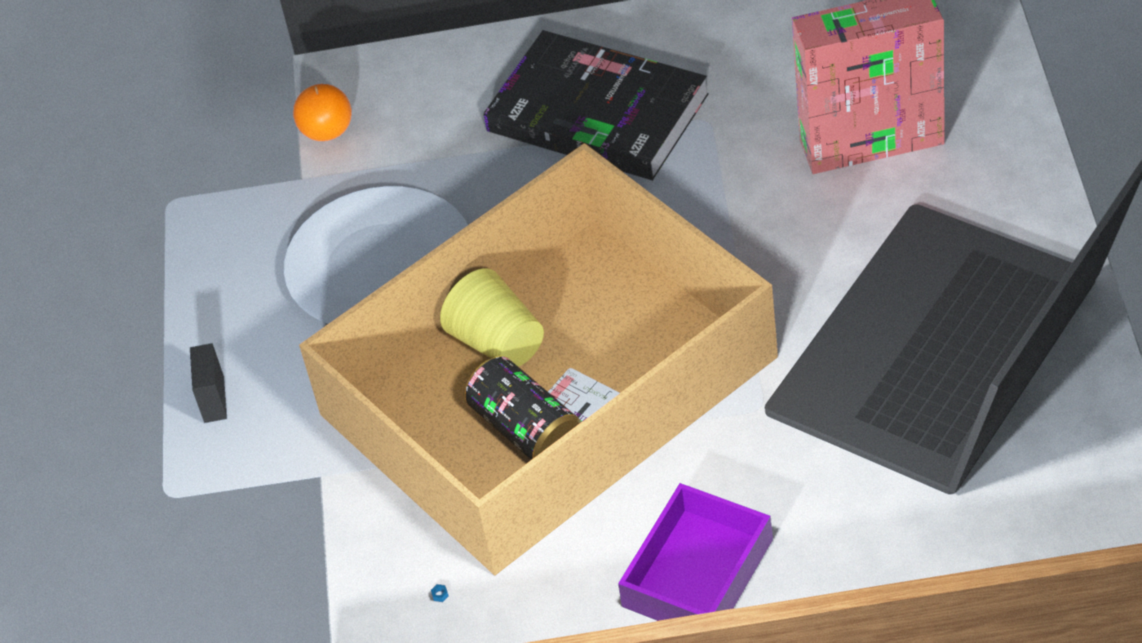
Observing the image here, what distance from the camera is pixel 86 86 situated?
4.50 meters

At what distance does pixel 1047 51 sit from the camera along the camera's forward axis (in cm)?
429.1

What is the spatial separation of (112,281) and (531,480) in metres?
1.78

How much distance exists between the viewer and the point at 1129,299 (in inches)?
154.76

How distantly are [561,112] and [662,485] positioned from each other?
1.768 ft

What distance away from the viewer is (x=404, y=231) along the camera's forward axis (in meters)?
2.95

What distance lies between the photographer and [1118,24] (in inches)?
169.79

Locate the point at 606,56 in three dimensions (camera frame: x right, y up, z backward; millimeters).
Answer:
(42, 315, -3061)

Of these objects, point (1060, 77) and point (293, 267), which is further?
point (1060, 77)

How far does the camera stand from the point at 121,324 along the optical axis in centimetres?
413.3

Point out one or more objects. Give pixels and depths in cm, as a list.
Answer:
- box (208,383): 276.4 cm
- can (518,406): 268.6 cm

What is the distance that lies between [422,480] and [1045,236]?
29.62 inches

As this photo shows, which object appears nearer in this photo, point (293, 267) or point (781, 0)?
point (293, 267)

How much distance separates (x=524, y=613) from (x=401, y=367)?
35.8 cm

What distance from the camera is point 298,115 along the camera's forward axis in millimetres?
3033

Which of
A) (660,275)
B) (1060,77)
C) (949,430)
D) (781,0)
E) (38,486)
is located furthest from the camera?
(1060,77)

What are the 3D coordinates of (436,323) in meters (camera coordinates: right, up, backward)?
(-0.148, -0.002, -2.836)

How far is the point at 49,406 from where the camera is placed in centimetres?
403.9
